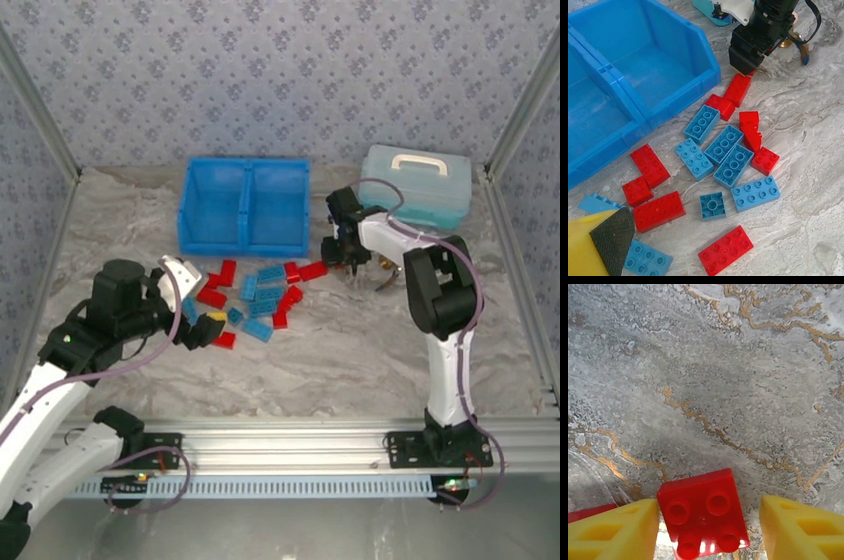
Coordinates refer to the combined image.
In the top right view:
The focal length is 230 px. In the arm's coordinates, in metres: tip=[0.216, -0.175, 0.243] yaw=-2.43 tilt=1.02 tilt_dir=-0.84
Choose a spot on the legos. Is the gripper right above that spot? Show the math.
Legos: at (733, 164)
Spot straight below the gripper: (745, 263)
Gap right in the picture ≈ -0.016 m
Gap up in the picture ≈ 0.130 m
Picture right, in the arm's axes = (cos(yaw), sin(yaw)) = (cos(-2.43), sin(-2.43)) = (-0.757, -0.653)
Picture up, in the arm's axes = (-sin(yaw), cos(yaw)) = (0.653, -0.757)
Move = gap right · picture right + gap up · picture up = -0.016 · (-0.757, -0.653) + 0.130 · (0.653, -0.757) = (0.097, -0.088) m
Goal = tip + move = (0.216, -0.175) + (0.097, -0.088) = (0.313, -0.263) m
Distance to move = √(0.097² + (-0.088)²) = 0.131 m
Lined up (within 0.02 m)? 0.131 ≥ 0.02, so no
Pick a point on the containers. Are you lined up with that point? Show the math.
Containers: at (701, 57)
Spot straight below the gripper: (745, 263)
Gap right in the picture ≈ -0.072 m
Gap up in the picture ≈ 0.307 m
Picture right, in the arm's axes = (cos(yaw), sin(yaw)) = (cos(-2.43), sin(-2.43)) = (-0.757, -0.653)
Picture up, in the arm's axes = (-sin(yaw), cos(yaw)) = (0.653, -0.757)
Move = gap right · picture right + gap up · picture up = -0.072 · (-0.757, -0.653) + 0.307 · (0.653, -0.757) = (0.255, -0.185) m
Goal = tip + move = (0.216, -0.175) + (0.255, -0.185) = (0.471, -0.360) m
Distance to move = √(0.255² + (-0.185)²) = 0.315 m
Lined up (within 0.02 m)? 0.315 ≥ 0.02, so no
